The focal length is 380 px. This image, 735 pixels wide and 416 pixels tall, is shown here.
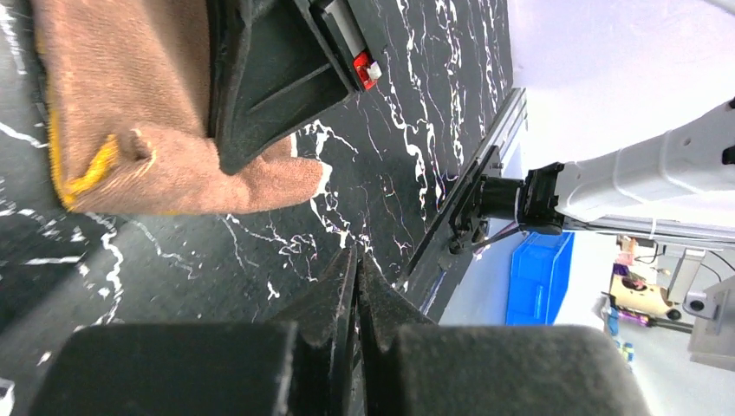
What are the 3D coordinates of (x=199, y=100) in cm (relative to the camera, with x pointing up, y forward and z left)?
(5.5, 18.2, 7.9)

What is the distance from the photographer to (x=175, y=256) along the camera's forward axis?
19.8 cm

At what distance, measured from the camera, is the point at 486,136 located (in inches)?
23.42

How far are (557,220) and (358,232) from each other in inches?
11.79

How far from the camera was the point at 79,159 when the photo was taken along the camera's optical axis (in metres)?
0.146

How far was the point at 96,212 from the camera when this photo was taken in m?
0.157

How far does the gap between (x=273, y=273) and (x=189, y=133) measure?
0.373 ft

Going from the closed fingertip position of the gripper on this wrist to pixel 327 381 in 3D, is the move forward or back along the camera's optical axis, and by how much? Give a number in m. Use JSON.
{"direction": "back", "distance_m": 0.099}

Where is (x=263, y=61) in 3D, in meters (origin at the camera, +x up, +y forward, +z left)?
(0.067, 0.167, 0.043)

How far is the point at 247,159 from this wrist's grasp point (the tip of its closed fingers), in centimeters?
8.8

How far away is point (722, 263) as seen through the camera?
0.758m

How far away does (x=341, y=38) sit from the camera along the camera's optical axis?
16.4 centimetres

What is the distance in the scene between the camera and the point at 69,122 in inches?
5.57

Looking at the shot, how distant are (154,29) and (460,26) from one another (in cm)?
40.3

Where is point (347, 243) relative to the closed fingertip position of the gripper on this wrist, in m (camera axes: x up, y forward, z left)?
(-0.009, 0.173, 0.009)

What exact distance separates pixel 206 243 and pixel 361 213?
0.151 meters

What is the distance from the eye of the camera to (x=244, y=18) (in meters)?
0.145

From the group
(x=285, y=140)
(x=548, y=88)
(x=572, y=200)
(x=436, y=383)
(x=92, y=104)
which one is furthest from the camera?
(x=548, y=88)

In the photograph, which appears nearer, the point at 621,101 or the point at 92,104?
the point at 92,104

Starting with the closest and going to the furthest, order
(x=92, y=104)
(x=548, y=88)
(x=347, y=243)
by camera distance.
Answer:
1. (x=92, y=104)
2. (x=347, y=243)
3. (x=548, y=88)

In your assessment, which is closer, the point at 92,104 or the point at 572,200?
the point at 92,104

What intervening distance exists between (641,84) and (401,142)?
51.2 cm

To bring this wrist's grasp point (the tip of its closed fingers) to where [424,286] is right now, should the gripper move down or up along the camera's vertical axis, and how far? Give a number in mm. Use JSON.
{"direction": "down", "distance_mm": 72}

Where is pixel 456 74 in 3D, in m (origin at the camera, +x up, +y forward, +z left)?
(0.173, 0.472, -0.121)

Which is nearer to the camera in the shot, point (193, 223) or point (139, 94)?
point (139, 94)

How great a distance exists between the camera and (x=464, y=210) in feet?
1.717

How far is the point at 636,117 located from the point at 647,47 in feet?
0.407
